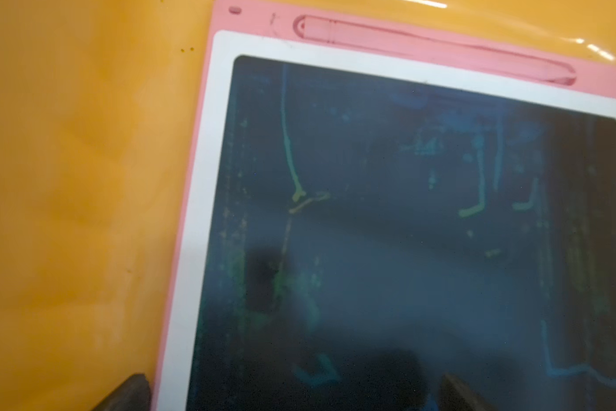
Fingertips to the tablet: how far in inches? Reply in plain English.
Distance from the fingertips to the tablet: 2.6 inches.
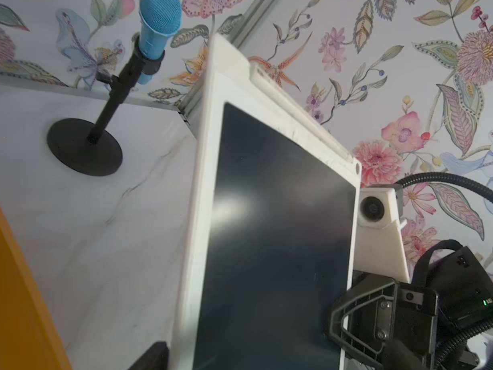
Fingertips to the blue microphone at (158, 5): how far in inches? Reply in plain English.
Distance from the fingertips to the blue microphone at (158, 5): 14.7 inches.
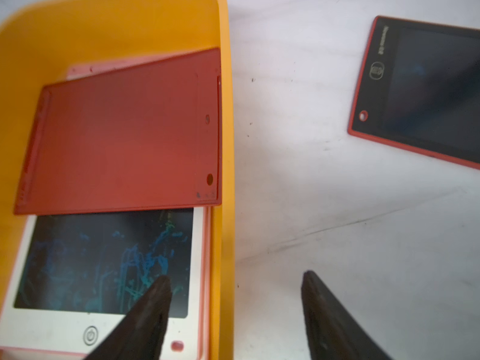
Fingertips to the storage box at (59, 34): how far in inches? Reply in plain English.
Distance from the fingertips to the storage box: 11.8 inches.
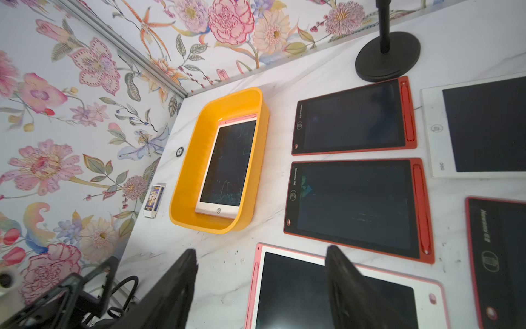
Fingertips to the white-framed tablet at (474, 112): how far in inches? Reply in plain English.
Distance from the fingertips to the white-framed tablet at (474, 112): 15.7 inches.
